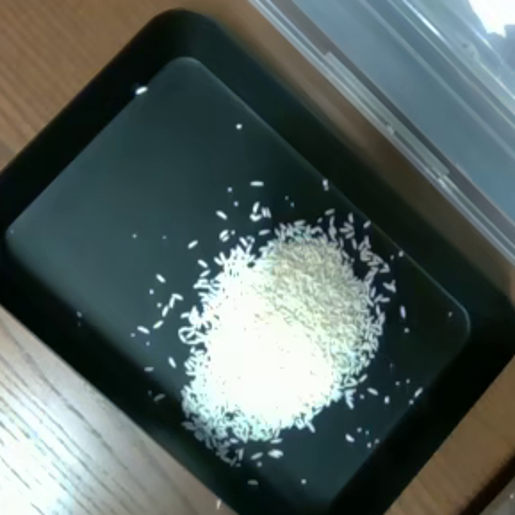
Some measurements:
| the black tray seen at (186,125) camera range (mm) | 348 |
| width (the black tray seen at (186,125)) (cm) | 20 |
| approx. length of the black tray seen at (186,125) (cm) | 29 |
